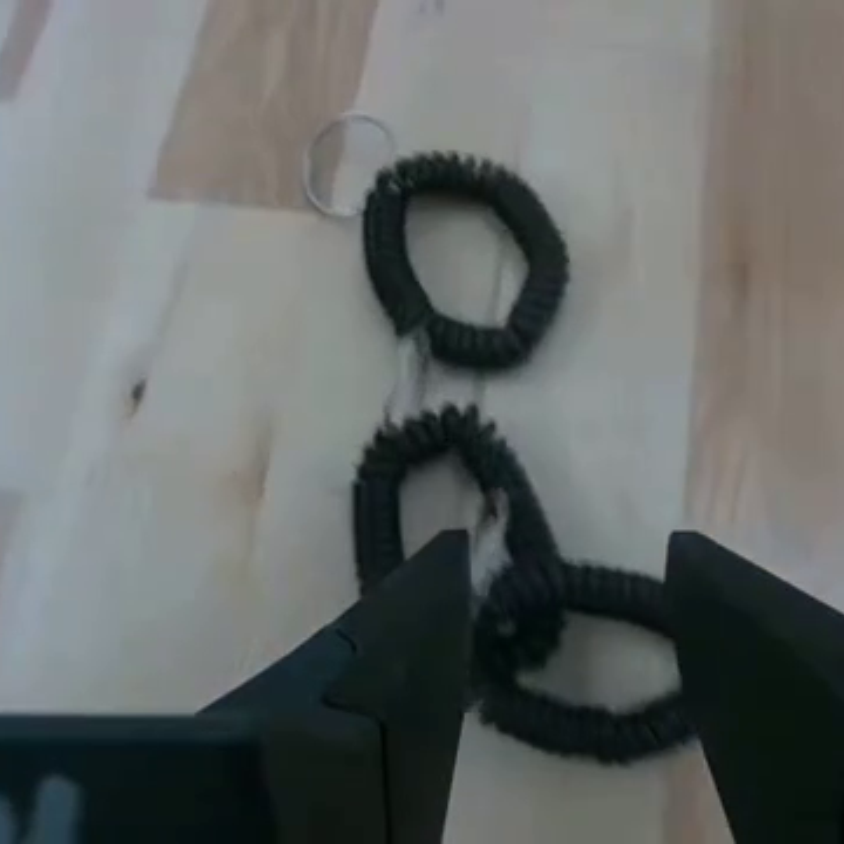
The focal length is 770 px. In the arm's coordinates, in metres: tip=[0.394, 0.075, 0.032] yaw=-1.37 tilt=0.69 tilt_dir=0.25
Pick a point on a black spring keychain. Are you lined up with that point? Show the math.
Black spring keychain: at (545, 587)
Spot straight below the gripper: (562, 585)
Gap right in the picture ≈ -0.003 m
Gap up in the picture ≈ 0.000 m
Picture right, in the arm's axes = (cos(yaw), sin(yaw)) = (cos(-1.37), sin(-1.37)) = (0.199, -0.980)
Picture up, in the arm's axes = (-sin(yaw), cos(yaw)) = (0.980, 0.199)
Move = gap right * picture right + gap up * picture up = -0.003 * (0.199, -0.980) + 0.000 * (0.980, 0.199) = (-0.001, 0.003) m
Goal = tip + move = (0.394, 0.075) + (-0.001, 0.003) = (0.393, 0.078) m
Distance to move = sqrt((-0.001)^2 + 0.003^2) = 0.003 m
Lined up (within 0.02 m)? 0.003 < 0.02, so yes
